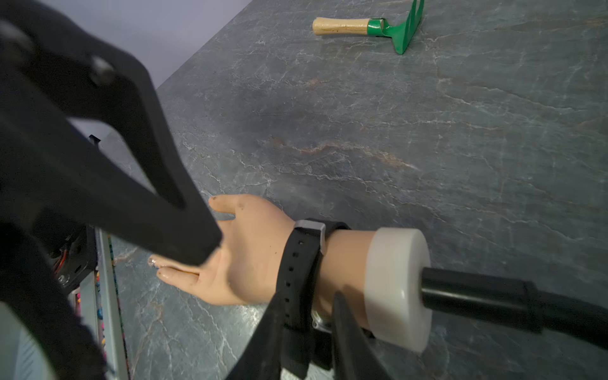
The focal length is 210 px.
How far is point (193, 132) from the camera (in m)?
0.352
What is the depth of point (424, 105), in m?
0.209
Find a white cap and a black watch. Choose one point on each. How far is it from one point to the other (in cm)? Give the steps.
White cap: at (397, 273), depth ≈ 8.4 cm
Black watch: at (305, 247), depth ≈ 11.1 cm
Gap in the image plane ≈ 3.7 cm
Depth gap = 11.1 − 8.4 = 2.7 cm
Distance = √(gap in the image plane² + depth gap²) = √(3.7² + 2.7²) = 4.6 cm
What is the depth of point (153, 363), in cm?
19.2
